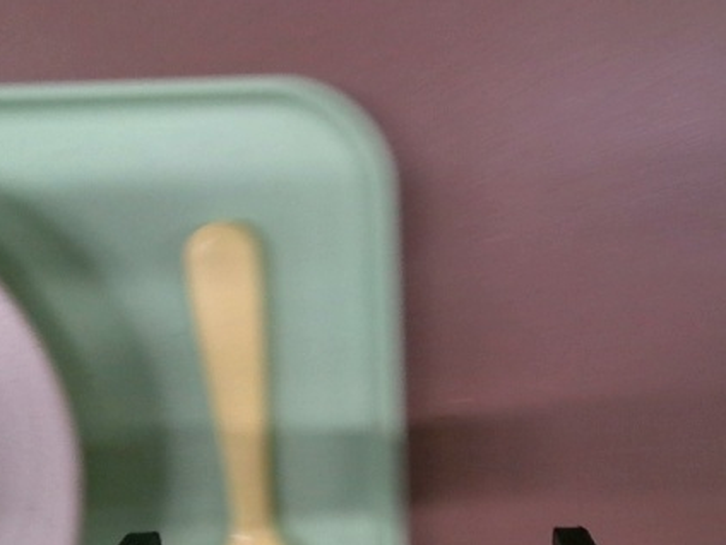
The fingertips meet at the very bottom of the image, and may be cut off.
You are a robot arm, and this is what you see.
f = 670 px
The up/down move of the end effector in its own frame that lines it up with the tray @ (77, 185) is 9.0 cm up.
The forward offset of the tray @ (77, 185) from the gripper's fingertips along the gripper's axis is 5.1 cm.
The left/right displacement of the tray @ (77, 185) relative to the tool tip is 8.9 cm to the left.
